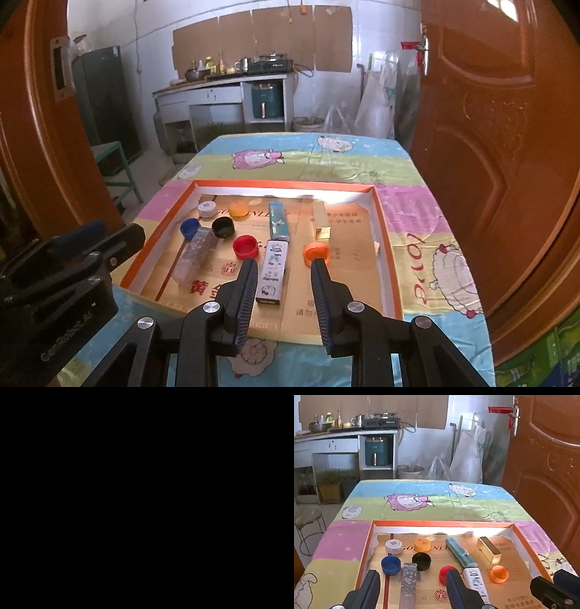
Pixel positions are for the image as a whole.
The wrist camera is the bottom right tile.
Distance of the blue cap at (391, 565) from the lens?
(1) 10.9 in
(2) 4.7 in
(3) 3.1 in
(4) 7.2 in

1

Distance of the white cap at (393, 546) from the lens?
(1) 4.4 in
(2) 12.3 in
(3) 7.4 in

2

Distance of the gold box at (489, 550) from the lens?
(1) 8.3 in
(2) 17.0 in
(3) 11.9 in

3

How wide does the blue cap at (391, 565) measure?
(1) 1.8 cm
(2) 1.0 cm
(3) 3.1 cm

3

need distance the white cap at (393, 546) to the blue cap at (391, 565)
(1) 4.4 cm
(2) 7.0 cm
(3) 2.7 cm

1

